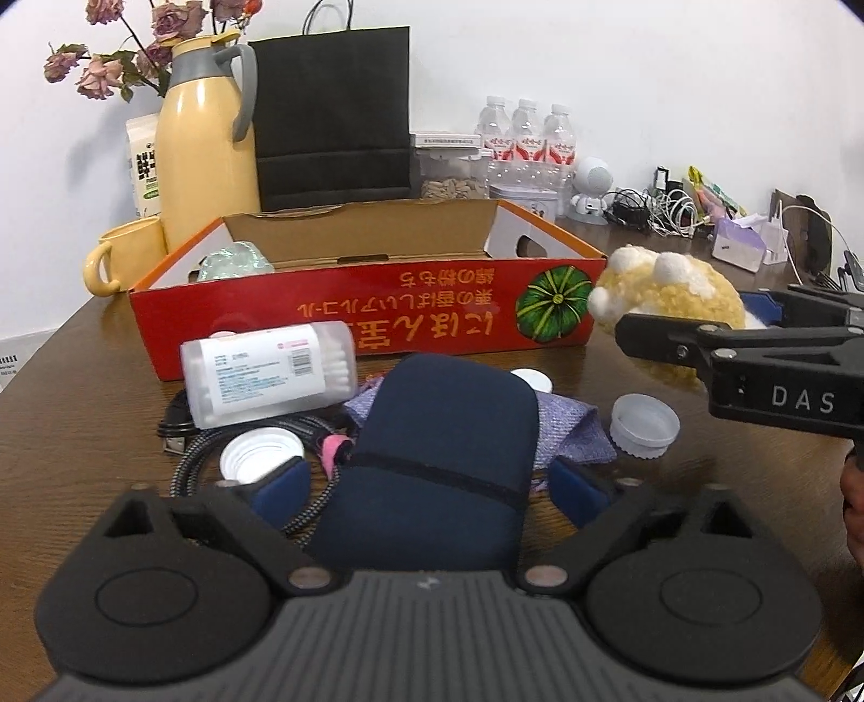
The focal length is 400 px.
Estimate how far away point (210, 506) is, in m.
0.078
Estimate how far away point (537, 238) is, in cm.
35.4
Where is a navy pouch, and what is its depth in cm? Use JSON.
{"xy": [449, 427], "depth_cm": 15.1}
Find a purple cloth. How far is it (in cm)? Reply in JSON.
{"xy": [573, 427], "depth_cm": 19.5}
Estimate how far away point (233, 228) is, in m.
0.397
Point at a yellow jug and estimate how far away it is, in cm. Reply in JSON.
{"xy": [208, 140], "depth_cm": 37.0}
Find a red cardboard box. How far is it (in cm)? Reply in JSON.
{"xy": [378, 318], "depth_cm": 24.8}
